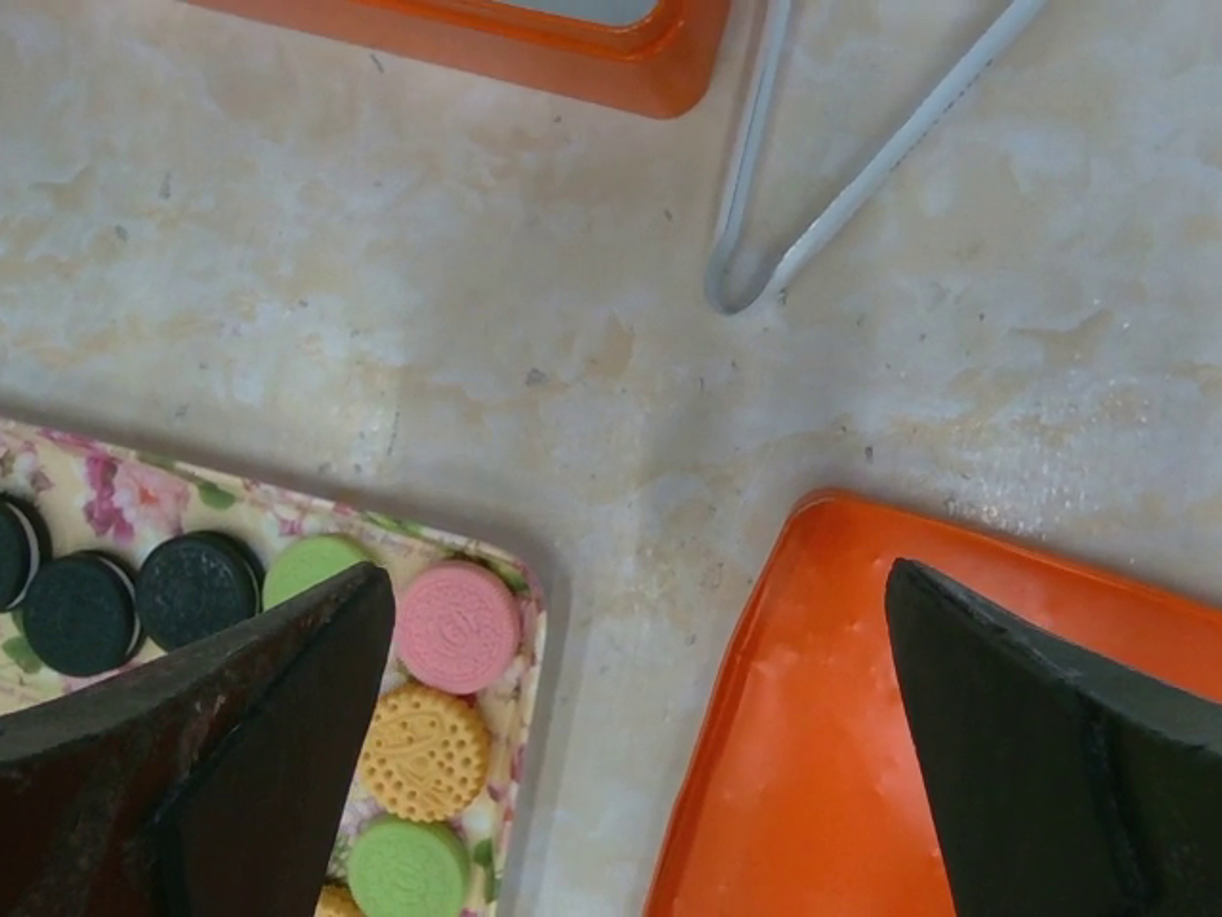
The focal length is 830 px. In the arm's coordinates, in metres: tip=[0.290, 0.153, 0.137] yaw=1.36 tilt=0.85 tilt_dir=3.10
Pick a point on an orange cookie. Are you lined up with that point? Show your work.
Orange cookie: at (426, 746)
Going straight down, the gripper lands at: (716, 513)
Offset right in the picture ≈ -0.097 m
Offset up in the picture ≈ -0.081 m
Picture right, in the arm's axes = (cos(yaw), sin(yaw)) = (cos(1.36), sin(1.36)) = (0.209, 0.978)
Picture up, in the arm's axes = (-sin(yaw), cos(yaw)) = (-0.978, 0.209)
Move = offset right × picture right + offset up × picture up = -0.097 × (0.209, 0.978) + (-0.081) × (-0.978, 0.209) = (0.059, -0.112) m
Goal = tip + move = (0.290, 0.153) + (0.059, -0.112) = (0.349, 0.041) m
Distance to move = √(0.059² + (-0.112)²) = 0.127 m
Lined up (within 0.02 m)? 0.127 ≥ 0.02, so no
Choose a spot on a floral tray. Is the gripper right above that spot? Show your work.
Floral tray: at (117, 497)
Going straight down, the gripper lands at: (716, 513)
Offset right in the picture ≈ -0.224 m
Offset up in the picture ≈ 0.000 m
Picture right, in the arm's axes = (cos(yaw), sin(yaw)) = (cos(1.36), sin(1.36)) = (0.209, 0.978)
Picture up, in the arm's axes = (-sin(yaw), cos(yaw)) = (-0.978, 0.209)
Move = offset right × picture right + offset up × picture up = -0.224 × (0.209, 0.978) + 0.000 × (-0.978, 0.209) = (-0.047, -0.219) m
Goal = tip + move = (0.290, 0.153) + (-0.047, -0.219) = (0.243, -0.066) m
Distance to move = √((-0.047)² + (-0.219)²) = 0.224 m
Lined up (within 0.02 m)? 0.224 ≥ 0.02, so no
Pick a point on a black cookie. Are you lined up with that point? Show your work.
Black cookie: at (197, 577)
Going straight down, the gripper lands at: (716, 513)
Offset right in the picture ≈ -0.182 m
Offset up in the picture ≈ -0.027 m
Picture right, in the arm's axes = (cos(yaw), sin(yaw)) = (cos(1.36), sin(1.36)) = (0.209, 0.978)
Picture up, in the arm's axes = (-sin(yaw), cos(yaw)) = (-0.978, 0.209)
Move = offset right × picture right + offset up × picture up = -0.182 × (0.209, 0.978) + (-0.027) × (-0.978, 0.209) = (-0.012, -0.184) m
Goal = tip + move = (0.290, 0.153) + (-0.012, -0.184) = (0.278, -0.031) m
Distance to move = √((-0.012)² + (-0.184)²) = 0.184 m
Lined up (within 0.02 m)? 0.184 ≥ 0.02, so no
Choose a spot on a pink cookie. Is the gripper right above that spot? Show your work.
Pink cookie: at (455, 606)
Going straight down, the gripper lands at: (716, 513)
Offset right in the picture ≈ -0.087 m
Offset up in the picture ≈ -0.033 m
Picture right, in the arm's axes = (cos(yaw), sin(yaw)) = (cos(1.36), sin(1.36)) = (0.209, 0.978)
Picture up, in the arm's axes = (-sin(yaw), cos(yaw)) = (-0.978, 0.209)
Move = offset right × picture right + offset up × picture up = -0.087 × (0.209, 0.978) + (-0.033) × (-0.978, 0.209) = (0.014, -0.092) m
Goal = tip + move = (0.290, 0.153) + (0.014, -0.092) = (0.304, 0.061) m
Distance to move = √(0.014² + (-0.092)²) = 0.093 m
Lined up (within 0.02 m)? 0.093 ≥ 0.02, so no
